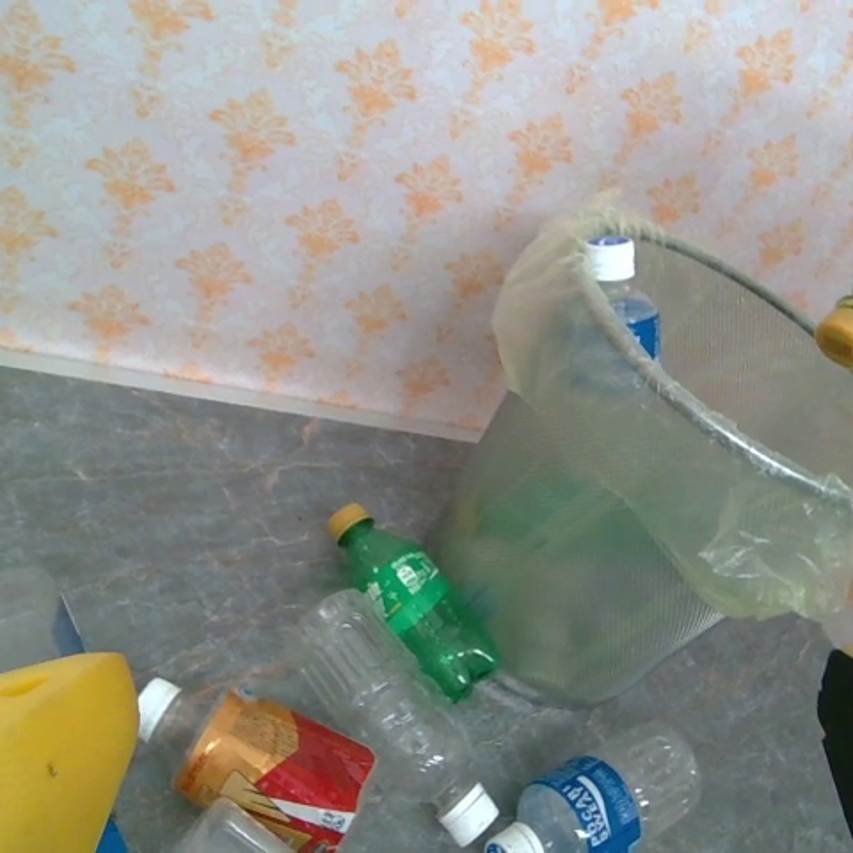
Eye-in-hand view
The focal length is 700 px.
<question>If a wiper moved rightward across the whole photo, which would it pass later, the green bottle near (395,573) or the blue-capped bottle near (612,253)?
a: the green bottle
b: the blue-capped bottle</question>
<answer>b</answer>
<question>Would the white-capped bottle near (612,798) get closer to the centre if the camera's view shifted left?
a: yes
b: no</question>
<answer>b</answer>
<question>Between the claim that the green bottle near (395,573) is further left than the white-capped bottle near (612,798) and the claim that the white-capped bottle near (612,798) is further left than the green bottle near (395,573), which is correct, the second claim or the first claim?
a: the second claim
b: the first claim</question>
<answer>b</answer>
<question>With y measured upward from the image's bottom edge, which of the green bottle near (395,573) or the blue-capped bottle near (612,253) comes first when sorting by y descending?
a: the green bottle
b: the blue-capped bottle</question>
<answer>b</answer>
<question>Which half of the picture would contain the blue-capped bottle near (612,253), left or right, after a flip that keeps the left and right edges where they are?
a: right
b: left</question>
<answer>a</answer>
